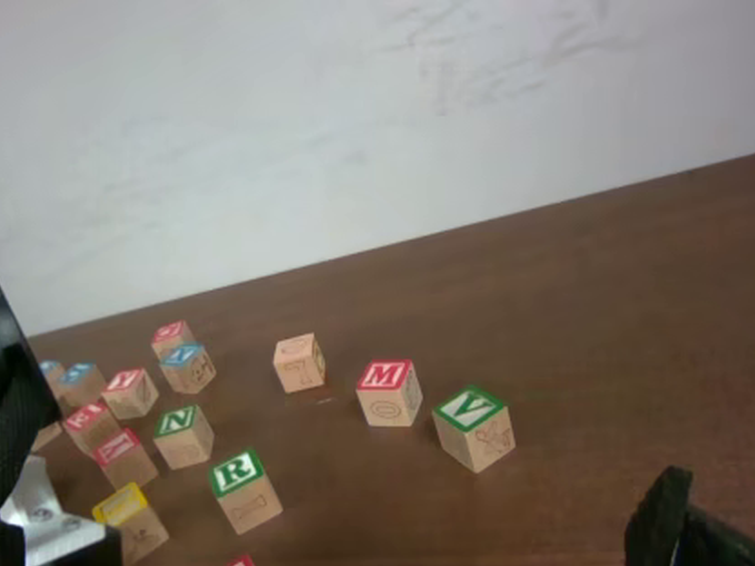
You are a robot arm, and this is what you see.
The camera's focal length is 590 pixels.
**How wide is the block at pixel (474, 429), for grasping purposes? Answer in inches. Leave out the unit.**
1.6

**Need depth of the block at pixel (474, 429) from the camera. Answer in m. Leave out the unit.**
0.308

